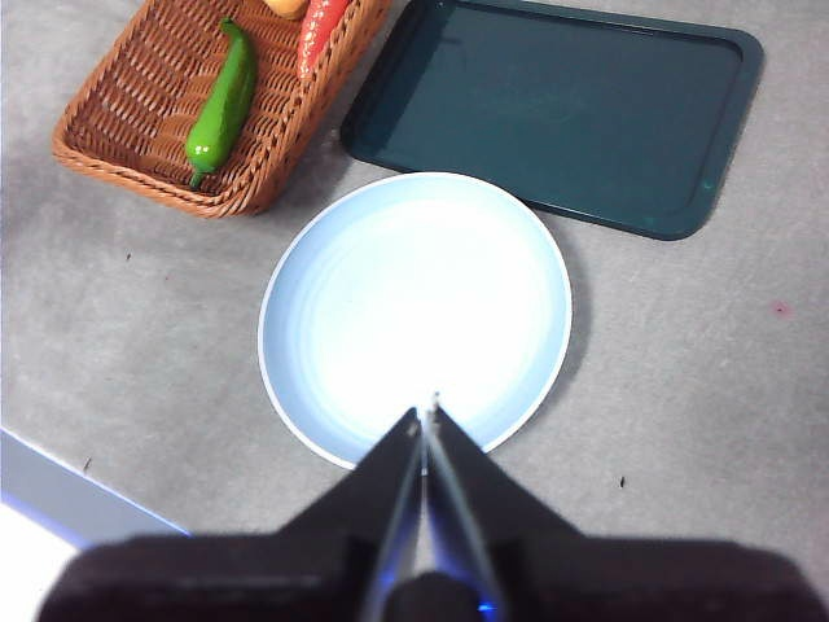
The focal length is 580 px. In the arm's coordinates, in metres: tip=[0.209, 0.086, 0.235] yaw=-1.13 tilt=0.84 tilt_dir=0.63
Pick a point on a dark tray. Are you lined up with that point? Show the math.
Dark tray: at (557, 109)
Going straight down, the gripper lands at: (506, 537)
Gap right in the image ≈ 0.052 m
Gap up in the image ≈ 0.279 m
Image right, in the arm's axes = (cos(yaw), sin(yaw)) = (cos(-1.13), sin(-1.13)) = (0.427, -0.904)
Image up, in the arm's axes = (-sin(yaw), cos(yaw)) = (0.904, 0.427)
Move = gap right · image right + gap up · image up = 0.052 · (0.427, -0.904) + 0.279 · (0.904, 0.427) = (0.274, 0.072) m
New position = tip + move = (0.209, 0.086) + (0.274, 0.072) = (0.483, 0.158) m
Distance to move = √(0.274² + 0.072²) = 0.283 m
Lined up (within 0.02 m)? 0.283 ≥ 0.02, so no
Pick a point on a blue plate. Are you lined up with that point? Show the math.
Blue plate: at (415, 312)
Going straight down, the gripper lands at: (506, 537)
Gap right in the image ≈ -0.051 m
Gap up in the image ≈ 0.137 m
Image right, in the arm's axes = (cos(yaw), sin(yaw)) = (cos(-1.13), sin(-1.13)) = (0.427, -0.904)
Image up, in the arm's axes = (-sin(yaw), cos(yaw)) = (0.904, 0.427)
Move = gap right · image right + gap up · image up = -0.051 · (0.427, -0.904) + 0.137 · (0.904, 0.427) = (0.102, 0.105) m
New position = tip + move = (0.209, 0.086) + (0.102, 0.105) = (0.311, 0.191) m
Distance to move = √(0.102² + 0.105²) = 0.146 m
Lined up (within 0.02 m)? 0.146 ≥ 0.02, so no
